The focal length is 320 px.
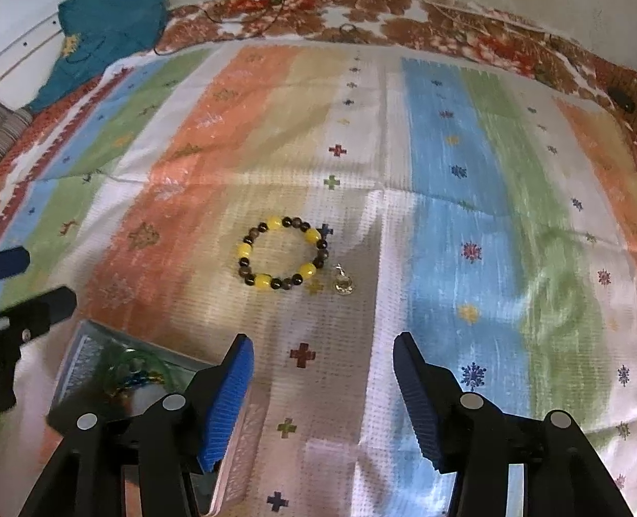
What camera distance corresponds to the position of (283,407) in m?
0.210

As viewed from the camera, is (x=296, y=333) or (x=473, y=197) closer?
(x=296, y=333)

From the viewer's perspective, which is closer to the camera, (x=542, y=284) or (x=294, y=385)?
(x=294, y=385)

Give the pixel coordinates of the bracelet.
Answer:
(281, 254)

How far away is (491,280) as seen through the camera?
0.256 m

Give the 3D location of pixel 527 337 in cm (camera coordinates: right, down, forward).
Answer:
(18.5, 7.0, 22.8)

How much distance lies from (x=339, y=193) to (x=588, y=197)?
0.361m

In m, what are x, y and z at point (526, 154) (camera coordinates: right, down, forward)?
(0.292, -0.150, 0.356)

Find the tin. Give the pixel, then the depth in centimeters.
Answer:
[89,356], 18.5 centimeters

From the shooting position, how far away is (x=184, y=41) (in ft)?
1.982

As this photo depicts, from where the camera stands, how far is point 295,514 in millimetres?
158

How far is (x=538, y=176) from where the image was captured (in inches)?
13.04

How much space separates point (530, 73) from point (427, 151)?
49.0 centimetres

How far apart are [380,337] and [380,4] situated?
806 mm

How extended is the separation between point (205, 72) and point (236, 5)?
1.438ft

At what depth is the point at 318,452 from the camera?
18.0 centimetres

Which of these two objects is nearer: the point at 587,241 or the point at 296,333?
the point at 296,333

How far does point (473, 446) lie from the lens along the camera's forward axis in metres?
0.058

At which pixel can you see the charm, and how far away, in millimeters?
(343, 282), 258 millimeters

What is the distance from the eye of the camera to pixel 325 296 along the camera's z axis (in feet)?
0.837
